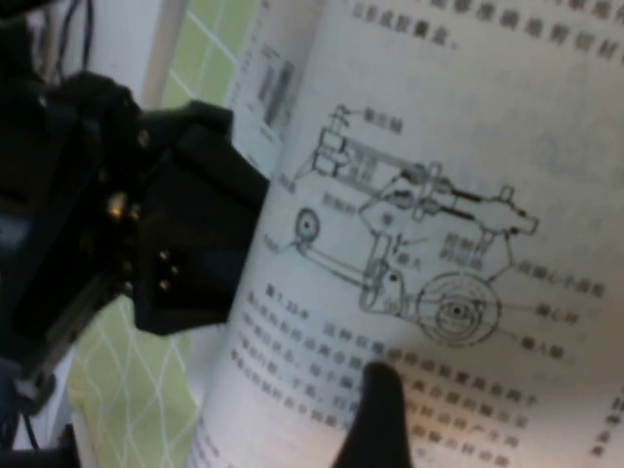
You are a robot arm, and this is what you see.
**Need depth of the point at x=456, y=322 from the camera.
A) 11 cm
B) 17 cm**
A

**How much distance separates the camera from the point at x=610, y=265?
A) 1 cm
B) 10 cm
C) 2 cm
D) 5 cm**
B

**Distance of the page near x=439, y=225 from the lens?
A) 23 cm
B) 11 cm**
B

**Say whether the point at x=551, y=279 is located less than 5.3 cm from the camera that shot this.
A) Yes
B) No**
B

